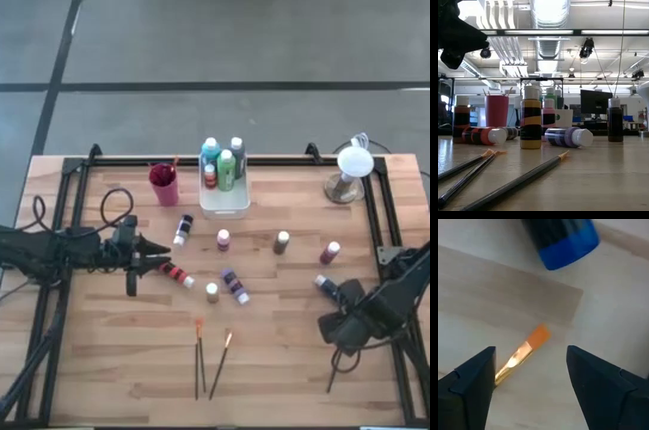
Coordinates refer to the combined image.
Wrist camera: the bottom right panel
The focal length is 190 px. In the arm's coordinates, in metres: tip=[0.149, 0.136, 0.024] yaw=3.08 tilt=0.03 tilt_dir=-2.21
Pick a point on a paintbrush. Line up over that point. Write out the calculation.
Paintbrush: at (520, 355)
Where the gripper would land: (530, 331)
Error right in the image ≈ -0.008 m
Error up in the image ≈ -0.020 m
Image right, in the arm's axes = (cos(yaw), sin(yaw)) = (cos(3.08), sin(3.08)) = (-0.998, 0.062)
Image up, in the arm's axes = (-sin(yaw), cos(yaw)) = (-0.062, -0.998)
Move = error right × image right + error up × image up = -0.008 × (-0.998, 0.062) + (-0.020) × (-0.062, -0.998) = (0.009, 0.019) m
Target = tip + move = (0.149, 0.136) + (0.009, 0.019) = (0.158, 0.155) m
Distance to move = √(0.009² + 0.019²) = 0.021 m
Lined up before the move (within 0.02 m)? 0.021 ≥ 0.02, so no
